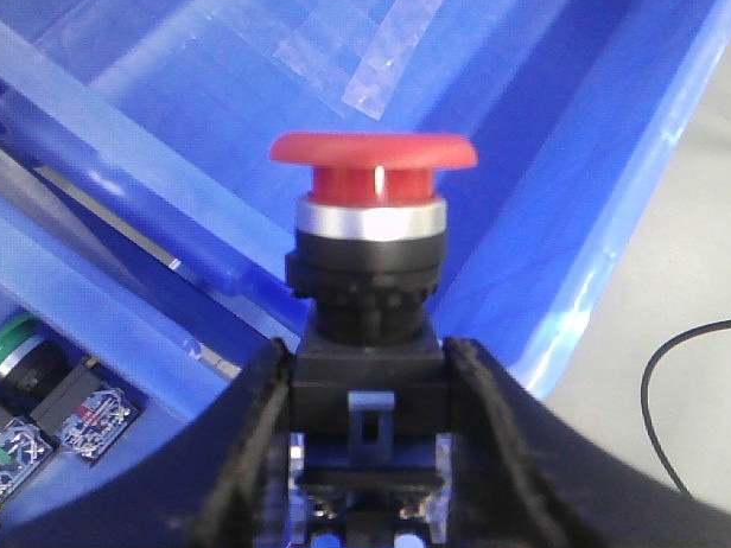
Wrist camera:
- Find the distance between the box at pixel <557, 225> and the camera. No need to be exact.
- 27 cm.
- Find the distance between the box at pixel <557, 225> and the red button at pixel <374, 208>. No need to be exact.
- 19 cm.
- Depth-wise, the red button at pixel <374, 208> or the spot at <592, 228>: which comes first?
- The red button at pixel <374, 208>.
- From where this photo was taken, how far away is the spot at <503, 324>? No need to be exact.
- 25 cm.
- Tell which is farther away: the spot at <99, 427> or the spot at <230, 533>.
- The spot at <99, 427>.
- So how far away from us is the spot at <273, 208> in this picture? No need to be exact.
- 37 cm.
